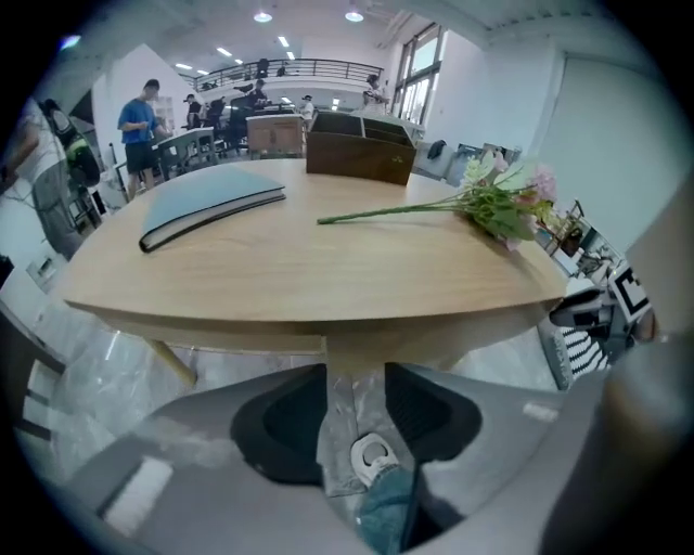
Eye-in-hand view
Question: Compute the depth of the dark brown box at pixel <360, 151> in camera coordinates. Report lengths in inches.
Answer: Roughly 9.2 inches.

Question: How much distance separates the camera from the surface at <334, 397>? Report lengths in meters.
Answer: Close to 0.395 meters.

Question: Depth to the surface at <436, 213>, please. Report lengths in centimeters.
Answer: 19.7 centimeters or so.

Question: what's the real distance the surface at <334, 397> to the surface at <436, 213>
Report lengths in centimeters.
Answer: About 48.2 centimeters apart.

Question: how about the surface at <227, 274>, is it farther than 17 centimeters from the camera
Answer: no

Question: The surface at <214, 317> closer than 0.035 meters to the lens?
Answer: no

